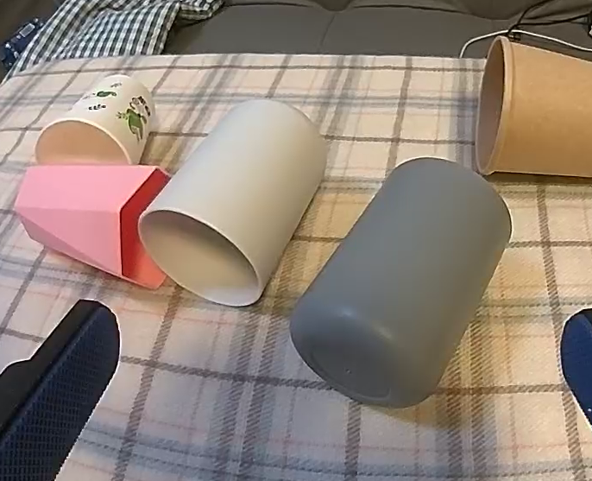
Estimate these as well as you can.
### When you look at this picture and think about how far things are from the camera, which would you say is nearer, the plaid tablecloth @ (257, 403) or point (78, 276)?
the plaid tablecloth @ (257, 403)

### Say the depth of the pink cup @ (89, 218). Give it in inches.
roughly 10 in

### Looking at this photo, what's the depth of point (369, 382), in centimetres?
roughly 21 cm

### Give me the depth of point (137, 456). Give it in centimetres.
roughly 23 cm

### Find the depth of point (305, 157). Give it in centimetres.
roughly 28 cm

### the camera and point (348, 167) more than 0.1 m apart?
yes

